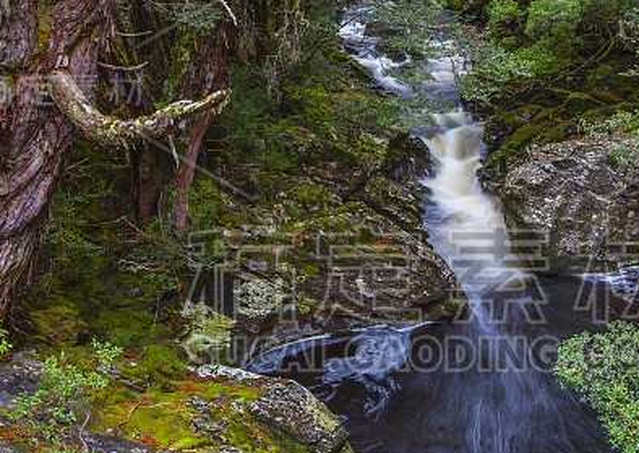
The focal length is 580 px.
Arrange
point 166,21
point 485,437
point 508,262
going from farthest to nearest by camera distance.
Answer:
point 508,262 → point 166,21 → point 485,437

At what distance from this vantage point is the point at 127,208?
8.20 meters

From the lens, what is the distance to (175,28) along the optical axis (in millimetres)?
8002

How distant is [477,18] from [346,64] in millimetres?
4605

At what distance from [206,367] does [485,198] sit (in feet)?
21.4

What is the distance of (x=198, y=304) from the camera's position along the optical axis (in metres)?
7.81

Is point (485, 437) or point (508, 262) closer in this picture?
point (485, 437)

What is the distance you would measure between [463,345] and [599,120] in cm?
546

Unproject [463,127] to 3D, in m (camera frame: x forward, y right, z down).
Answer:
(12.60, 3.17, -2.12)

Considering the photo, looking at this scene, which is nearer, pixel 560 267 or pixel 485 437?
pixel 485 437

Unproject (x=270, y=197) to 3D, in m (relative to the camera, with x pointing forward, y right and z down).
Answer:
(9.25, -0.67, -0.40)

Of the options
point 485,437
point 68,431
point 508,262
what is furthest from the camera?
point 508,262

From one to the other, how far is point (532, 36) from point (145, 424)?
10877 mm

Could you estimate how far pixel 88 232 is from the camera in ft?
25.9

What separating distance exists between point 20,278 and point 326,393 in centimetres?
365

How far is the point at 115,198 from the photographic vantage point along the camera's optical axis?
8.32 m

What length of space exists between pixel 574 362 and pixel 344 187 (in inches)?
212

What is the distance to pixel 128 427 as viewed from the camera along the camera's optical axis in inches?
201

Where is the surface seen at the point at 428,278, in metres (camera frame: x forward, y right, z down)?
(8.70, 1.70, 0.80)

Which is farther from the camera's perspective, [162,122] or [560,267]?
[560,267]

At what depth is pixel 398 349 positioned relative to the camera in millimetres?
8252

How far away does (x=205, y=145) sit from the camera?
927 centimetres

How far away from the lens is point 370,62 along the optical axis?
14.1 m
